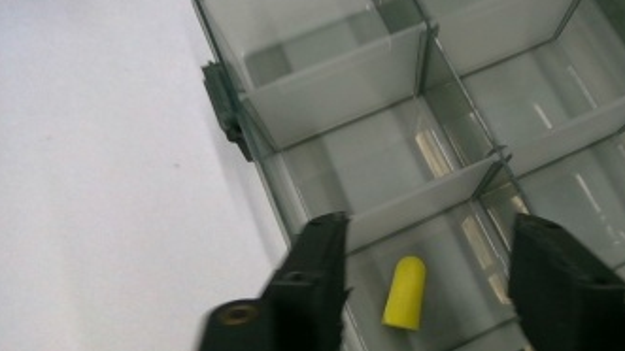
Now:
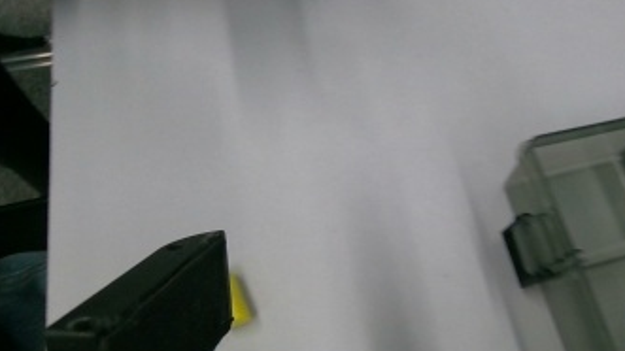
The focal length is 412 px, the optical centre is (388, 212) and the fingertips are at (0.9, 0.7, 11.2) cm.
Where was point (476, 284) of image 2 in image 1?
[209, 167]
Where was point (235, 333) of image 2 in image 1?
out of view
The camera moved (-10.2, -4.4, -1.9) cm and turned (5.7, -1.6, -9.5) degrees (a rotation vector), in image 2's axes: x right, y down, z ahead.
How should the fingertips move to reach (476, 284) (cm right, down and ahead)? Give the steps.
In image 1: (209, 167)
Lens distortion: small
Without the rotation = (209, 167) rotated by (-5.7, 1.6, 9.5) degrees = (230, 181)
Parallax in x = 230 − 476 = -246 px
Pixels from centre = 230 − 388 = -158 px
Depth = (focal length × move right − pixels from centre × move ahead) ÷ parallax = (412 × (-10.2) − (-158) × (-1.9)) ÷ (-246) = (-4202.4 − 300.2) ÷ (-246) = -4502.6 ÷ (-246) = 18.3 cm
Right of the camera = (x − centre x) × depth ÷ focal length = (476 − 388) × 18.3 ÷ 412 = 3.9 cm
Down from the camera = (y − centre y) × depth ÷ focal length = (284 − 212) × 18.3 ÷ 412 = 3.2 cm
From the fingertips = (right, down, depth) − fingertips = (3.9, 3.2, 18.3) − (0.9, 0.7, 11.2) = (3.0, 2.5, 7.1) cm
Would closing now pinch that exact spot? no
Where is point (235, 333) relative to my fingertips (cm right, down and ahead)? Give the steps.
In image 1: out of view, so can't triangulate
Estimated depth ≈ 17.5 cm
Right of the camera = (x − centre x) × depth ÷ focal length = (235 − 388) × 17.5 ÷ 412 = -6.5 cm
Down from the camera = (y − centre y) × depth ÷ focal length = (333 − 212) × 17.5 ÷ 412 = 5.1 cm
From the fingertips = (right, down, depth) − fingertips = (-6.5, 5.1, 17.5) − (0.9, 0.7, 11.2) = (-7.4, 4.4, 6.3) cm
Would closing now pinch that exact spot? no
